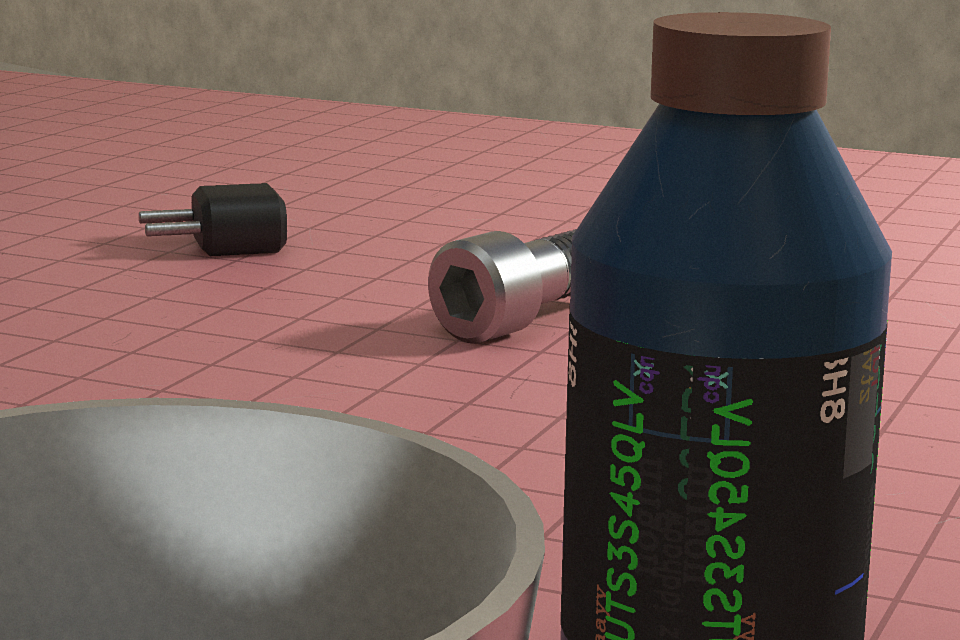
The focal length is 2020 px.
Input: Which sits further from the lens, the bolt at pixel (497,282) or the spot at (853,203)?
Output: bolt at pixel (497,282)
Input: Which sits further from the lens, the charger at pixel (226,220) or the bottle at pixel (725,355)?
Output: charger
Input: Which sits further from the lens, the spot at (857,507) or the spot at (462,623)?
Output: spot at (857,507)
